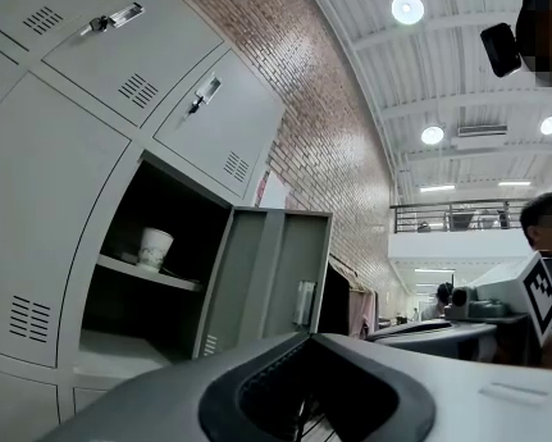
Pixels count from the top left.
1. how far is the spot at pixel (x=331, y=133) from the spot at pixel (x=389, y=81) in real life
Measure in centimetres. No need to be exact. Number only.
283
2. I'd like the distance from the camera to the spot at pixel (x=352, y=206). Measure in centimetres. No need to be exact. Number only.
242
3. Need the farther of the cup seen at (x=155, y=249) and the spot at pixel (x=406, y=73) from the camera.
spot at pixel (x=406, y=73)
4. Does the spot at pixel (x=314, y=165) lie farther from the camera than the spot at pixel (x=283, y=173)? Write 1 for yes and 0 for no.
1
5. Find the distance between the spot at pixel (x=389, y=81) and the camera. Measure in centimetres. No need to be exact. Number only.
316
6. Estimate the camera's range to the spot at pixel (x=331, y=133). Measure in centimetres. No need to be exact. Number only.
205
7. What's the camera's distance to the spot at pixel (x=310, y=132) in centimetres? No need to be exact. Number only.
171
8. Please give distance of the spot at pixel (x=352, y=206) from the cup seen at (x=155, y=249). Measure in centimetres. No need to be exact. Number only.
241
